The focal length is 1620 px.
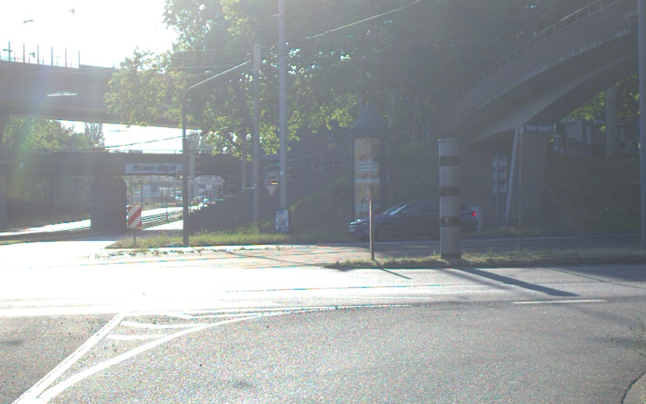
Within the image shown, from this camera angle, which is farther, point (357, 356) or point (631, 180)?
point (631, 180)

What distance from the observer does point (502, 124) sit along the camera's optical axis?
76665 mm

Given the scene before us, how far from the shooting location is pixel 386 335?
17.6m

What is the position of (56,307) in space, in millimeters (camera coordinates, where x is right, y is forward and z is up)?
(-3563, 21567, -1404)

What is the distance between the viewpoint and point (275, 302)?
74.2 feet

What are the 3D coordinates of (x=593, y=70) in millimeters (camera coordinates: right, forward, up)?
(10137, 61090, 4885)

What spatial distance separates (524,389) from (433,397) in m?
1.18

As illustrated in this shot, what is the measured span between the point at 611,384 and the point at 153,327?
6666 mm

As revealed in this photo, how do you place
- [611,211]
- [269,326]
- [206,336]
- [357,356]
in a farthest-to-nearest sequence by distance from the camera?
[611,211] → [269,326] → [206,336] → [357,356]

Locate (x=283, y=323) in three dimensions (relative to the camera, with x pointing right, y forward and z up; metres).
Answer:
(-0.46, 19.01, -1.42)

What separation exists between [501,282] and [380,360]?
1237 centimetres

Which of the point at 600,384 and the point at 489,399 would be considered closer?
the point at 489,399

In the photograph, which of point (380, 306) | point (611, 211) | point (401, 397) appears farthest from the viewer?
point (611, 211)

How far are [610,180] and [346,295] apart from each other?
53393mm

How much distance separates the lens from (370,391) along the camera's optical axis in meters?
12.7

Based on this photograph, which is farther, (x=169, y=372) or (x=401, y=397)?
(x=169, y=372)

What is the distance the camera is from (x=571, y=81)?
211ft

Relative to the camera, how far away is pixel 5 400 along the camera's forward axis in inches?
473

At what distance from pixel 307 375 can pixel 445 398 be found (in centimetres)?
167

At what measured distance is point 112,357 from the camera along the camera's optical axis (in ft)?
49.8

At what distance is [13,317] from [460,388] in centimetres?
840

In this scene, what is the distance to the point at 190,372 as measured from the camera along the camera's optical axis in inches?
548

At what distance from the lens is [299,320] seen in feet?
63.4
